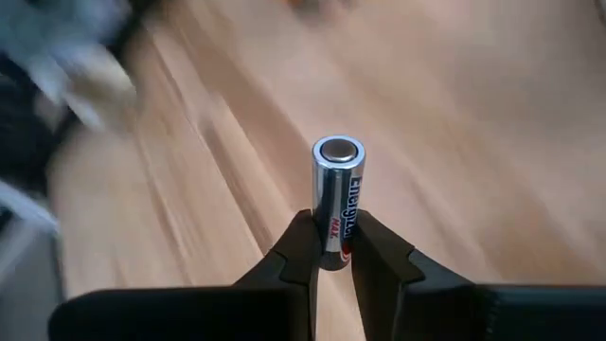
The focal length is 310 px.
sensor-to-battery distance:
3 in
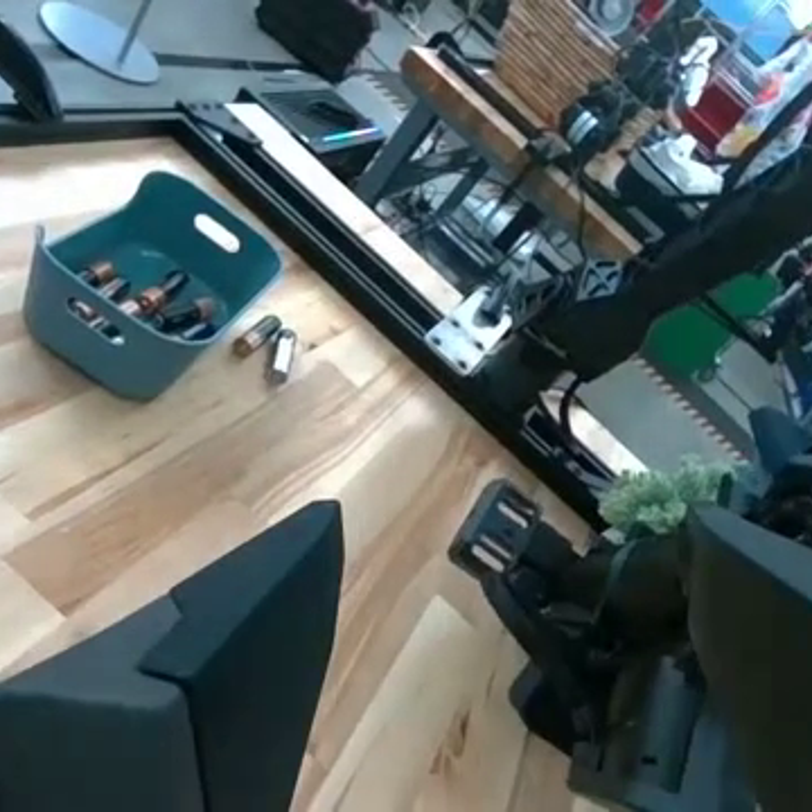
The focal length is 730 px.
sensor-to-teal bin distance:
20 in
